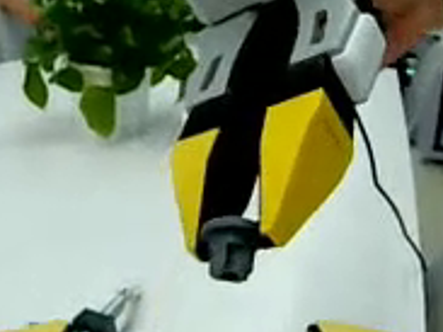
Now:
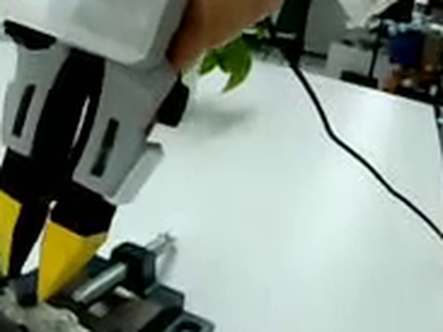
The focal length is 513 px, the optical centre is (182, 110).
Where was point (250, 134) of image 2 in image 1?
hidden
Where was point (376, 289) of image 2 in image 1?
[340, 306]
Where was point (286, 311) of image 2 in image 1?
out of view
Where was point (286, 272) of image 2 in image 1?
[249, 302]
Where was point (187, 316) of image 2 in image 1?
out of view
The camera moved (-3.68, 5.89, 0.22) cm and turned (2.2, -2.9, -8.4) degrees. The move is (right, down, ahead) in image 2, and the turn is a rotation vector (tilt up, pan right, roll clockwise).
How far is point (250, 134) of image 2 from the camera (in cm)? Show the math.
In image 1: hidden, so can't triangulate
Estimated depth ≈ 92.4 cm
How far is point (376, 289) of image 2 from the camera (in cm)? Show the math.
In image 1: (340, 306)
Lens distortion: too large to triangulate
Estimated depth ≈ 42.8 cm
